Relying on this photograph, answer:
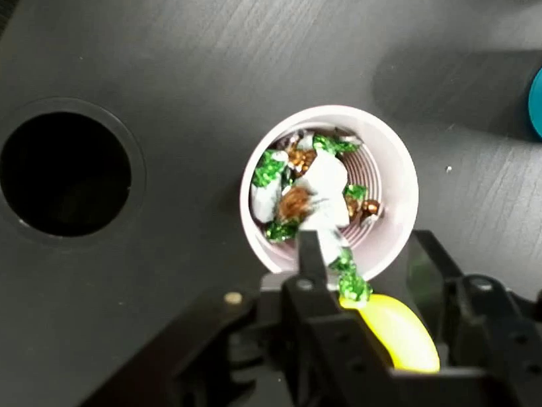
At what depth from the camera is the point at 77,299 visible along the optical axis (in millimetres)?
284

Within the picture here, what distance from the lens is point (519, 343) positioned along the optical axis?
0.095m

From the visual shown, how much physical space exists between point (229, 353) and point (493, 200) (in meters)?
0.260

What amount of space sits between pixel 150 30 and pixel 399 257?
0.204 metres

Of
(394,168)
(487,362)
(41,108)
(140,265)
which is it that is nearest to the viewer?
(487,362)

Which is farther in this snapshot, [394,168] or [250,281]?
[250,281]

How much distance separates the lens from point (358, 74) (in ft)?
0.963

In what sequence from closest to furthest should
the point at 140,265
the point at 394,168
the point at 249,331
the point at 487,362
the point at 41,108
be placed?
the point at 487,362, the point at 249,331, the point at 394,168, the point at 41,108, the point at 140,265

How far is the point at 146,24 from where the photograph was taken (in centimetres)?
27.1

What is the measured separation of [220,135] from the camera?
0.939 feet

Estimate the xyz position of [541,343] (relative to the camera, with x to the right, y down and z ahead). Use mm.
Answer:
(53, 28, 95)

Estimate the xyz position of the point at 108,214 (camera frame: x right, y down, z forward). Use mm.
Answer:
(-95, 6, 286)

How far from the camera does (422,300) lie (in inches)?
5.97

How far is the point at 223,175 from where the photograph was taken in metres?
0.290

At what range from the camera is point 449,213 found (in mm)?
314

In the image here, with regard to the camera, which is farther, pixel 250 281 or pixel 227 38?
pixel 250 281

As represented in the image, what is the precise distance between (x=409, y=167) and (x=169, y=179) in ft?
0.458

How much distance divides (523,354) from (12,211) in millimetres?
262

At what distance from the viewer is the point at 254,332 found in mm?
116

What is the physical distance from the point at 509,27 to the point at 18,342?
352 millimetres

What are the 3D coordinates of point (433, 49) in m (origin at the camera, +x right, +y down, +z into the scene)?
(0.100, -0.095, 0.298)

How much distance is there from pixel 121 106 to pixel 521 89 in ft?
0.811

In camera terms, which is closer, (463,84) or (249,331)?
(249,331)
